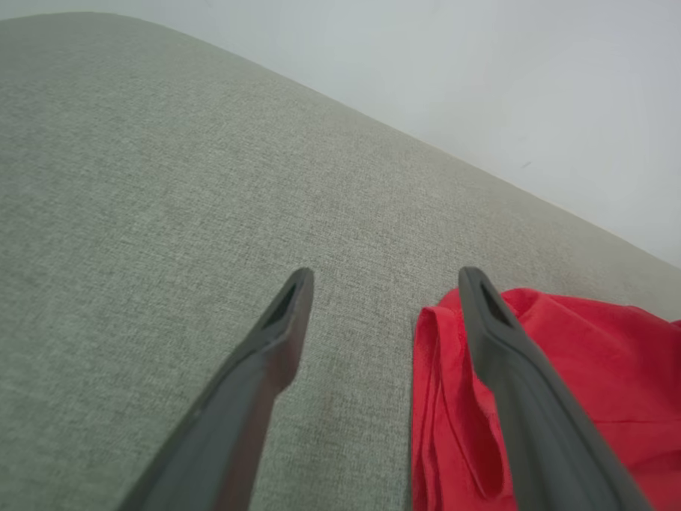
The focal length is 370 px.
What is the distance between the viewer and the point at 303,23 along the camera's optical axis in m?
0.529

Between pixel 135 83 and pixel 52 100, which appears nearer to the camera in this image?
pixel 52 100

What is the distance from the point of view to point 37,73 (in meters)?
0.239

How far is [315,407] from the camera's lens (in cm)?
14.7

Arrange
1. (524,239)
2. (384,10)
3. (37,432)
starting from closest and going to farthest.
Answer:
(37,432) → (524,239) → (384,10)

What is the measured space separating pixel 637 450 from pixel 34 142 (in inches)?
13.18

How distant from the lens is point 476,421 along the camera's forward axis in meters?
0.148

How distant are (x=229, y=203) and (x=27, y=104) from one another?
0.416 ft

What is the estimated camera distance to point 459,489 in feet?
0.440

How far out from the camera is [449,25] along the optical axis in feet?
1.662

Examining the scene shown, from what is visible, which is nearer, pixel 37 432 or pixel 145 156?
pixel 37 432

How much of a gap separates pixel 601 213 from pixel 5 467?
0.796 metres

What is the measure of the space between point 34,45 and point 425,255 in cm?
31.4

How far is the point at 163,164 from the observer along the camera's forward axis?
209mm

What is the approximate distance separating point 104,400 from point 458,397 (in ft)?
0.450

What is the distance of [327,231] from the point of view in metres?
0.216

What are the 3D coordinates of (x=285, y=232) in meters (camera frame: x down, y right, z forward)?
(-0.012, -0.030, 0.204)

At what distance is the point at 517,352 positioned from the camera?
0.239 feet

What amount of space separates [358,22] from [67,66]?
39.2 cm

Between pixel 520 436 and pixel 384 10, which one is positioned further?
pixel 384 10

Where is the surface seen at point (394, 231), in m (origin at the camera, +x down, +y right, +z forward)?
(-0.016, 0.035, 0.238)

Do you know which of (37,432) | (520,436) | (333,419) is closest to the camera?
(520,436)

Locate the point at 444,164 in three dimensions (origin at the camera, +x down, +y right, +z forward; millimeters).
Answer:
(-94, 107, 371)
